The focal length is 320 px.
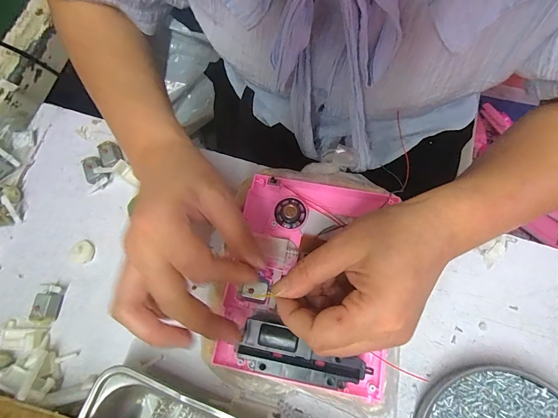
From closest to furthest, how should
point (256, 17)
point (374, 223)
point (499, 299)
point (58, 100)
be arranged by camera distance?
point (374, 223) → point (256, 17) → point (499, 299) → point (58, 100)

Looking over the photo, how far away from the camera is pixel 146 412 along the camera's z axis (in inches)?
10.52

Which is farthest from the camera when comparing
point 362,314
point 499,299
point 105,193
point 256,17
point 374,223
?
point 105,193

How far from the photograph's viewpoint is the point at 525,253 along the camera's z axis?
0.301 metres

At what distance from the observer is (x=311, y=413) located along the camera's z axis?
271 millimetres

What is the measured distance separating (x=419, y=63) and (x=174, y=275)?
226mm

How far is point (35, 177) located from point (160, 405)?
0.274 m

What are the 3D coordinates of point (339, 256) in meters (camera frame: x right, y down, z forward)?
(0.038, 0.030, 0.198)

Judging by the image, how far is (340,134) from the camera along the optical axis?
36.7cm

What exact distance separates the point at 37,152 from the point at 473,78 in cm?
44.3

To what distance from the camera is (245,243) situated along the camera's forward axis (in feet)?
0.709

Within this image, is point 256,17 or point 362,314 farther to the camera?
point 256,17

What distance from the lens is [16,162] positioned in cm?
34.7

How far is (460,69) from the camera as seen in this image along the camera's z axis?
242 mm

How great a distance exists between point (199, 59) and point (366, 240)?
30.98 inches

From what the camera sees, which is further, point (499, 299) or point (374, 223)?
point (499, 299)

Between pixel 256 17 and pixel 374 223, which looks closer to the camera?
pixel 374 223

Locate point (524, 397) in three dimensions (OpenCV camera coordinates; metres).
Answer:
(0.197, 0.151, 0.254)

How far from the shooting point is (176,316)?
0.194 meters

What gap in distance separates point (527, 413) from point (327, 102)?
1.003 feet

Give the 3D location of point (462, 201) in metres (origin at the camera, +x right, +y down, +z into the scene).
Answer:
(0.118, -0.005, 0.205)

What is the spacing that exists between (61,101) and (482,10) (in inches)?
19.08

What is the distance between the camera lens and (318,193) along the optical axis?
0.295 metres
